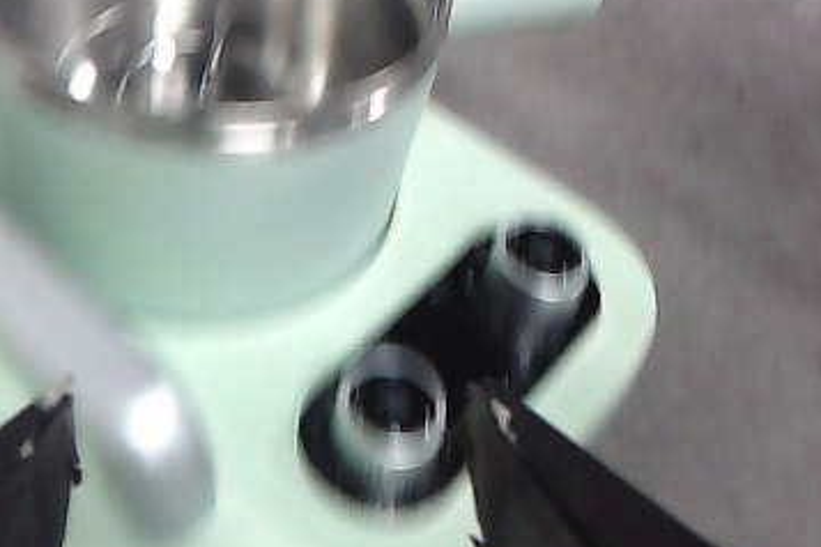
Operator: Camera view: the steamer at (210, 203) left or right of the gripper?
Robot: Left.
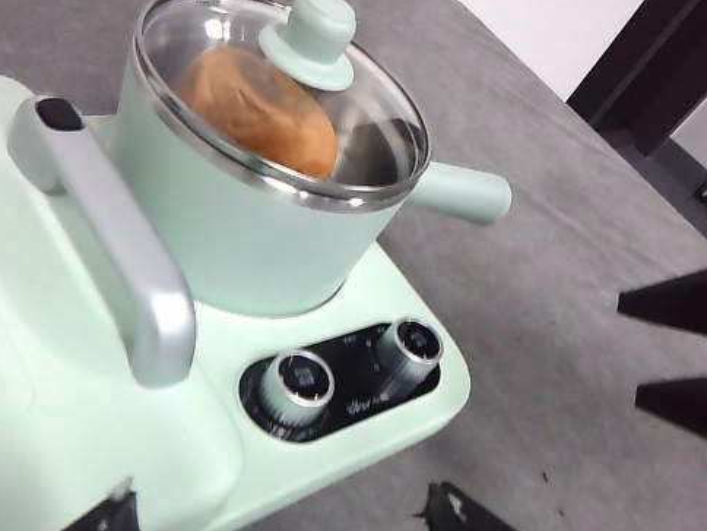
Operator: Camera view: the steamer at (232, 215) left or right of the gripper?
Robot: Left.
